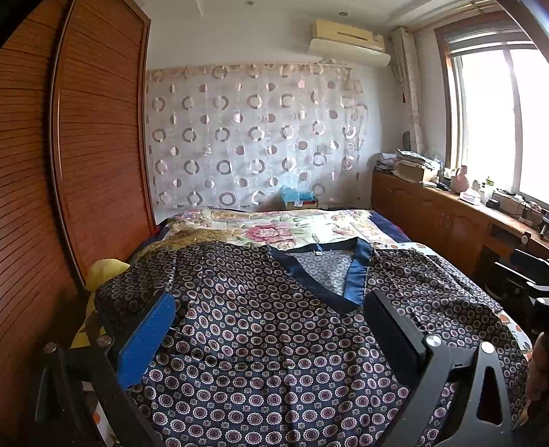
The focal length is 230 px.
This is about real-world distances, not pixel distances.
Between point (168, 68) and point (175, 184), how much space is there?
1167 millimetres

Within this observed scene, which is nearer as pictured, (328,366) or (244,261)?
(328,366)

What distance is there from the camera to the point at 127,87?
0.783 meters

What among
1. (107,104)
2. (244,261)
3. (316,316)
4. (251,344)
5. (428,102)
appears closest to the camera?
(251,344)

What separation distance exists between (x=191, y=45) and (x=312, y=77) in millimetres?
1206

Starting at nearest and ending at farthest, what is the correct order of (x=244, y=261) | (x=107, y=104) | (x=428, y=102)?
(x=244, y=261) < (x=107, y=104) < (x=428, y=102)

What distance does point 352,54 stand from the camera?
5.285ft

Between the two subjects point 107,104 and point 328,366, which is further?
point 107,104

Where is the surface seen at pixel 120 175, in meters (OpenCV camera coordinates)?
(-0.706, -0.226, 0.844)

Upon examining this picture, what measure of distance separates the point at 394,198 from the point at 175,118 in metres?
2.124

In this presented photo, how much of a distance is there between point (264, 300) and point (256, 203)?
1848mm

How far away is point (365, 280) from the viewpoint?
0.381m

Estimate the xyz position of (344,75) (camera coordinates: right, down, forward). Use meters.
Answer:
(0.692, -1.455, 1.780)

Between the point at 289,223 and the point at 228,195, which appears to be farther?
the point at 228,195

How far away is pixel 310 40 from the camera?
1.625 m

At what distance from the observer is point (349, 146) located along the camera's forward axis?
204.0cm

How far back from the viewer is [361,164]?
6.930 feet

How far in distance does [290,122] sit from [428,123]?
1.357 m

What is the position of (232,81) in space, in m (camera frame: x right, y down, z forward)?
(-0.374, -1.282, 1.716)

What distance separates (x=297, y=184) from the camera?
213.0 centimetres

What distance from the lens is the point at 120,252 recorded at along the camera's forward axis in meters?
0.829

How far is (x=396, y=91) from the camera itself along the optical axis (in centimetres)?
185.7

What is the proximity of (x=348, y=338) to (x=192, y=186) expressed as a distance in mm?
2016
